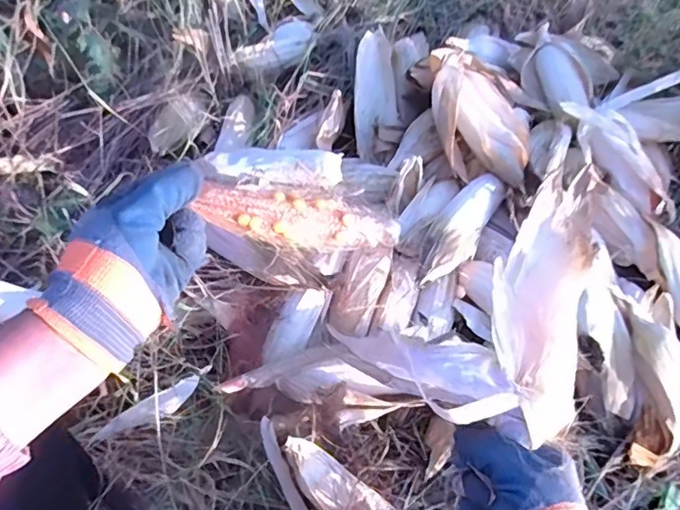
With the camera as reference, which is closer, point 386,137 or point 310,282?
point 310,282

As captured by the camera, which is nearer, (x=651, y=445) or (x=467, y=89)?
(x=651, y=445)

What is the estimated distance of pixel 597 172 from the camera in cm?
79.4

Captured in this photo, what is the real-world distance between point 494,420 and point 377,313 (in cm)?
35.9

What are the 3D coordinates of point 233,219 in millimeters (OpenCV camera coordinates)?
(-77, -25, 372)

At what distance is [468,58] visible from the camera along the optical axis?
2.868 feet

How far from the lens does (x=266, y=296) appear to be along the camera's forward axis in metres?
0.707

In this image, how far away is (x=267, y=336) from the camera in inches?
27.30

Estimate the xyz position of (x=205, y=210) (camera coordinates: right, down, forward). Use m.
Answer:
(-0.095, -0.031, 0.366)

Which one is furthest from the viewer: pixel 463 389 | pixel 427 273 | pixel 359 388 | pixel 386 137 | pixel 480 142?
pixel 386 137

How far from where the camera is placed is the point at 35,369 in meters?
0.295

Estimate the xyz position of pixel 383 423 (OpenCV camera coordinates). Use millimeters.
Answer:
(56, 215, 664)

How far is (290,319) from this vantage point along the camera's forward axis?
69.8 centimetres

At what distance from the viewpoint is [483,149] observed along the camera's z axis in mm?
775

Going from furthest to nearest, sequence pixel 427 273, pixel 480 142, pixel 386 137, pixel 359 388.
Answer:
pixel 386 137
pixel 480 142
pixel 427 273
pixel 359 388

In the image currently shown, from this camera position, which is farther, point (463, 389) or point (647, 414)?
point (647, 414)

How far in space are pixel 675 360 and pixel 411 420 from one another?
0.342m

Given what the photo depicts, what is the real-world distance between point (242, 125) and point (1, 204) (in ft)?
1.298

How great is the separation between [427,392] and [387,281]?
1.212 ft

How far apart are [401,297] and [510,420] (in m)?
0.384

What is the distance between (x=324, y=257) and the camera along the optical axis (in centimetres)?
72.3

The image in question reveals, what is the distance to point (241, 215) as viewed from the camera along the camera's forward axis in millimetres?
370

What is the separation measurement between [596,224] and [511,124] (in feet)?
0.658
